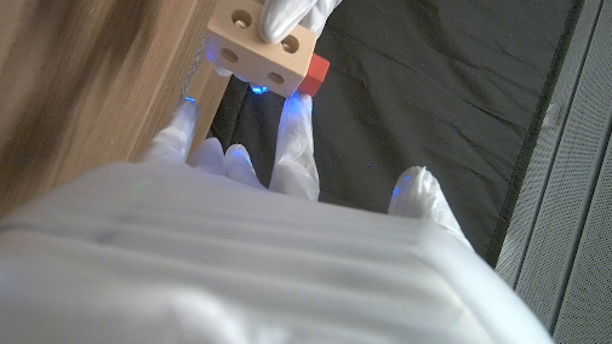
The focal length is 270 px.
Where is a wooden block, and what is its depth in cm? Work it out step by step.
Position in the image: (233, 34)
Edge pixels: (210, 20), (307, 70)
Span in the image = √((307 − 210)² + (70 − 20)²) = 109 px
Real span ≈ 5.0 cm
Distance = focal length × real span ÷ span in the image = 270 × 5.0 ÷ 109 = 12.4 cm
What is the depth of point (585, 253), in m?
1.104
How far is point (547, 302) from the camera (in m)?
1.117
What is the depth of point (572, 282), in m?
1.094
